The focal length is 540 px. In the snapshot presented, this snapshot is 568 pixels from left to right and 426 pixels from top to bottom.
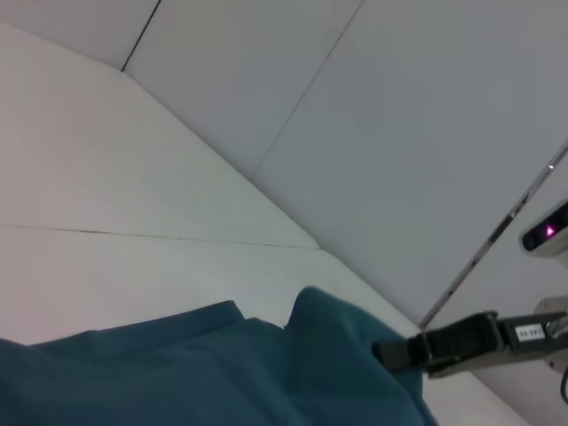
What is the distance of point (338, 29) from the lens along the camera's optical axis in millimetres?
885

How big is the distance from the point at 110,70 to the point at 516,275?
80.6 cm

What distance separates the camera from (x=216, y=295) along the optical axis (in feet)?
1.622

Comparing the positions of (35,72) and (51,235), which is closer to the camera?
(51,235)

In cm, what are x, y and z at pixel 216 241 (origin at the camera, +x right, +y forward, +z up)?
(-6.9, 61.0, -2.8)

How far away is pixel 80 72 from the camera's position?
0.906m

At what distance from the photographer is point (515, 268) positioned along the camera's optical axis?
0.727 meters

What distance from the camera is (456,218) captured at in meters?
0.770

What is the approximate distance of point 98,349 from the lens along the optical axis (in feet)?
1.090

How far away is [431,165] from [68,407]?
64.8cm

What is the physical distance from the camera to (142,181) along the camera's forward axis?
0.637m

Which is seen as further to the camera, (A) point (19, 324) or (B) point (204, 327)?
(B) point (204, 327)

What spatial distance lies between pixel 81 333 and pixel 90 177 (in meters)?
0.253

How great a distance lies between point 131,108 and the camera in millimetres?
902

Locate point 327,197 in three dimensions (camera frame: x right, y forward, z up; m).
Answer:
(0.079, 0.881, 0.032)

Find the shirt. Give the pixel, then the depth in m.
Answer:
[223,364], 0.361 m

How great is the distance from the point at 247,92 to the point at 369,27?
0.244 metres

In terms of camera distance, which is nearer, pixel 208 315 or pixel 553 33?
pixel 208 315
